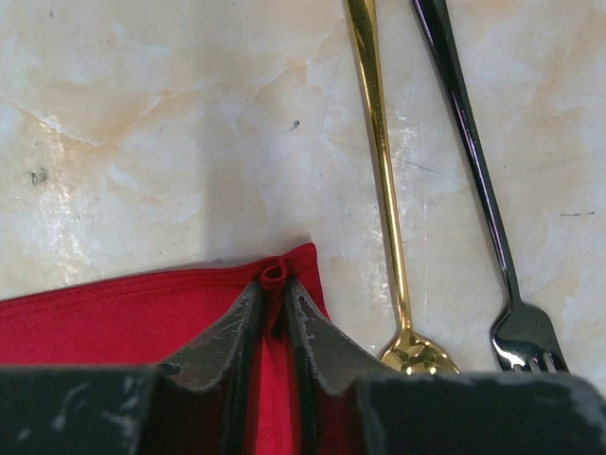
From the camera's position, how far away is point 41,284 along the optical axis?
0.473 ft

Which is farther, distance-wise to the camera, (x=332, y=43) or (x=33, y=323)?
(x=33, y=323)

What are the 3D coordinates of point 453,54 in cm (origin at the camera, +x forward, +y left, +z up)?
(12.6, -4.5, 5.2)

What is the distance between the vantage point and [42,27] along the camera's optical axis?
11.7cm

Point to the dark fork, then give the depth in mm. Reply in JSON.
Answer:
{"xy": [470, 142], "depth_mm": 134}

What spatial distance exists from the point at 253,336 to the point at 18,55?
110 millimetres

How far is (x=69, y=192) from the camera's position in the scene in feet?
0.439

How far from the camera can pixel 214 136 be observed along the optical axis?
0.428 feet

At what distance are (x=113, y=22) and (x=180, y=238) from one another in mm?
70

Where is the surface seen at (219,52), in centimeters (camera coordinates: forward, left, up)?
(12.2, 2.5, 5.3)

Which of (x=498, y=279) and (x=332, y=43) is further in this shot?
(x=498, y=279)

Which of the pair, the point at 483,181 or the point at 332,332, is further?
the point at 483,181

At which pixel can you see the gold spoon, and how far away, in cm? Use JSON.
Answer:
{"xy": [381, 171], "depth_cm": 13.7}

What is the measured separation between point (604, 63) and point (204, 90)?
0.124 meters

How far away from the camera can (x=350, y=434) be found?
0.129 feet

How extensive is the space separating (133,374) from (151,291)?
0.123 meters

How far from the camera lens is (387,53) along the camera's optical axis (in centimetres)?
12.5

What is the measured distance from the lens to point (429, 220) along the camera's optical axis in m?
0.144

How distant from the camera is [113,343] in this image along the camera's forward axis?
0.505ft
